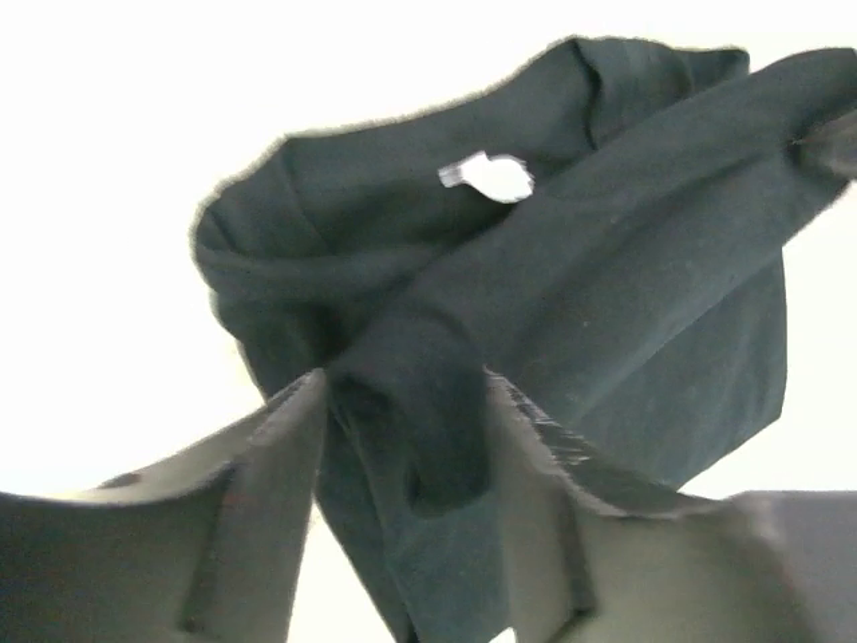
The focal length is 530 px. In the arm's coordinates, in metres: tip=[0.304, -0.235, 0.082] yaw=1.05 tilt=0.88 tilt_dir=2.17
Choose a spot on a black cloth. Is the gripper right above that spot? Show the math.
Black cloth: pixel (623, 294)
Going straight down, the gripper lands at: (391, 380)
Offset right in the image ≈ 0.079 m
Offset up in the image ≈ 0.026 m
Image right, in the arm's axes = (cos(yaw), sin(yaw)) = (cos(1.05), sin(1.05)) = (0.498, 0.867)
Image up, in the arm's axes = (-sin(yaw), cos(yaw)) = (-0.867, 0.498)
Move = offset right * image right + offset up * image up = 0.079 * (0.498, 0.867) + 0.026 * (-0.867, 0.498) = (0.017, 0.081) m
Goal = tip + move = (0.304, -0.235) + (0.017, 0.081) = (0.321, -0.154) m
Length of the move = sqrt(0.017^2 + 0.081^2) = 0.083 m
Lined up (within 0.02 m)? 0.083 >= 0.02, so no
